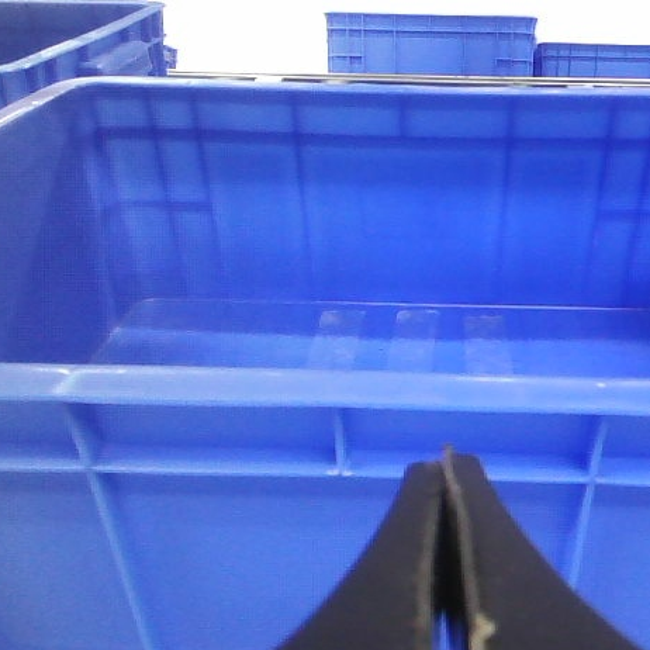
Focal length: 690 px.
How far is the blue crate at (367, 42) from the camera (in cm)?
139.7
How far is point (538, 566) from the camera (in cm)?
8.0
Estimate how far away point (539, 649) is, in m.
0.064
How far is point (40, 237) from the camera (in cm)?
39.4
